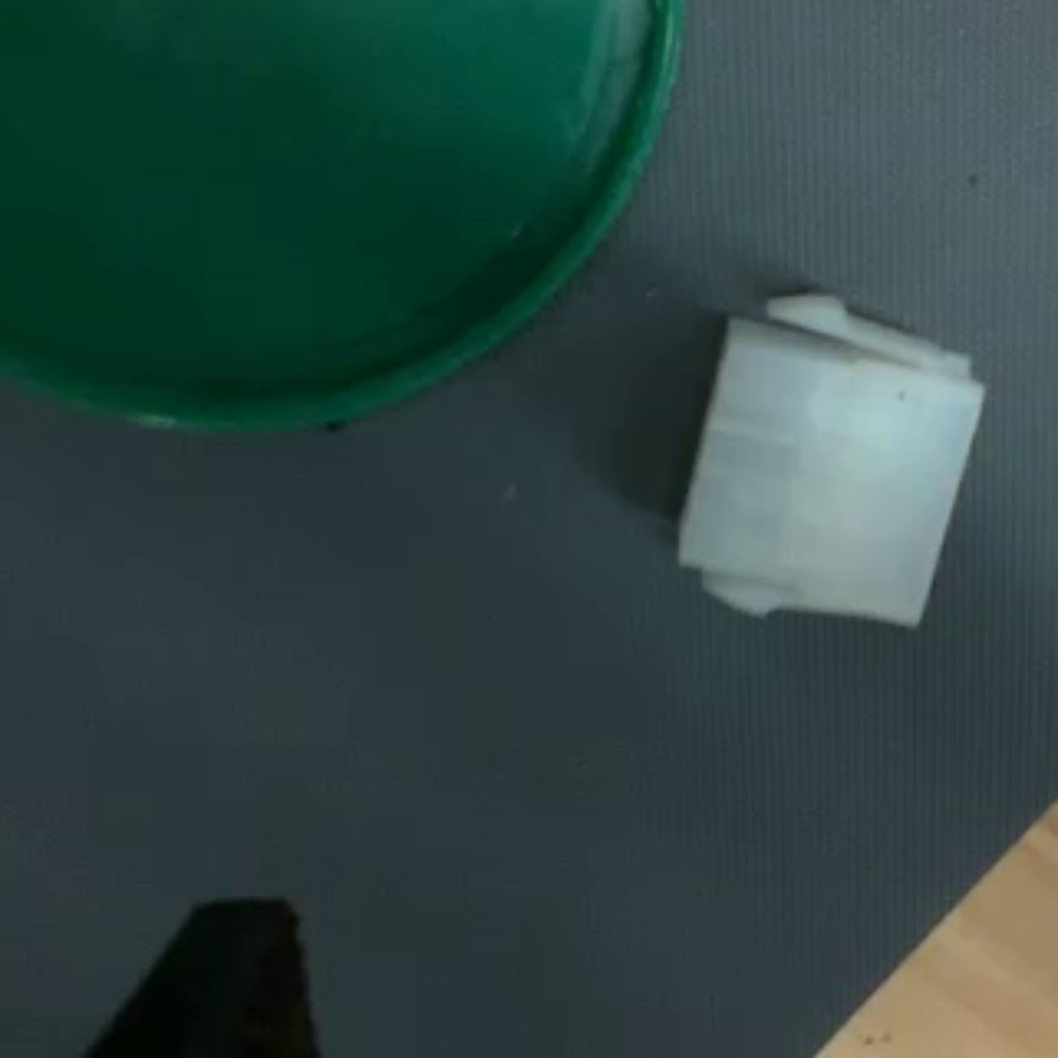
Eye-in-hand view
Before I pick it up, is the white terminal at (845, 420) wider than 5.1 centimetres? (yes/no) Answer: No.
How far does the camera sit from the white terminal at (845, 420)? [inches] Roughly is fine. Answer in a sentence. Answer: The camera is separated from the white terminal at (845, 420) by 7 inches.
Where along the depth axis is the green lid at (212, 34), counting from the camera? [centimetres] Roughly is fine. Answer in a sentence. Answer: From where the picture was taken, the green lid at (212, 34) is about 19 centimetres away.
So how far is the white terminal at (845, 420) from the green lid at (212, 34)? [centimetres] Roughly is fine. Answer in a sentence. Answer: The Euclidean distance from the white terminal at (845, 420) to the green lid at (212, 34) measures 7 centimetres.
